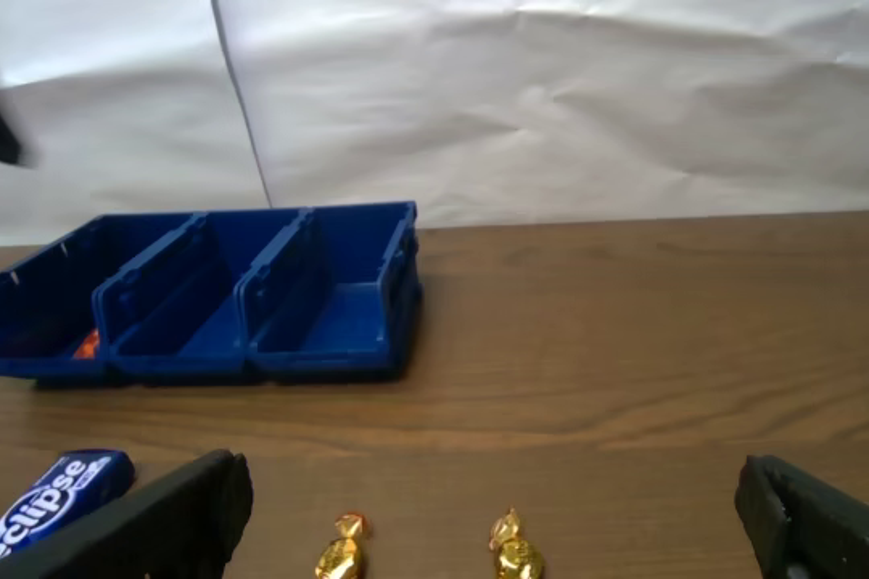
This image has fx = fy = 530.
Which side edge of the frame is the blue pack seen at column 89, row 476 closest to: right or left?
Answer:
Left
On a round trip from its current spot to the blue pack and back, does the gripper's return leg head left in the camera view?
Answer:
No
